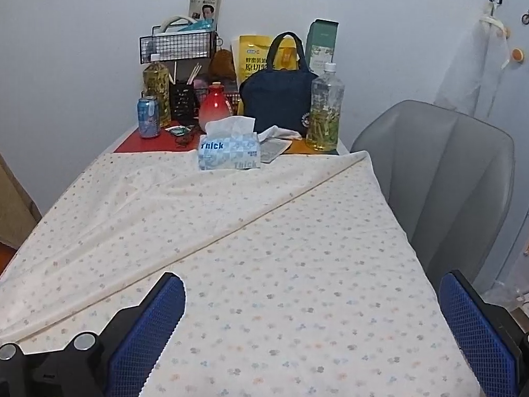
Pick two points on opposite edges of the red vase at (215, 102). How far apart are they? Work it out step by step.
Real size ≈ 9.2 cm
Edges: (198, 113), (226, 96)
Apparent size = sqrt((226 - 198)^2 + (113 - 96)^2) = 33 px
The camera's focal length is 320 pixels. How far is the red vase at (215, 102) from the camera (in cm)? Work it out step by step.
Depth = focal length * real size / apparent size = 320 * 9.2 / 33 = 89.2 cm
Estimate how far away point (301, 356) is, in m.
0.320
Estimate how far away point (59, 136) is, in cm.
109.9
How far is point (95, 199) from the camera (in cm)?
52.7
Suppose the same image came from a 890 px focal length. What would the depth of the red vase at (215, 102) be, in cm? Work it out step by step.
Depth = focal length * real size / apparent size = 890 * 9.2 / 33 = 248.1 cm
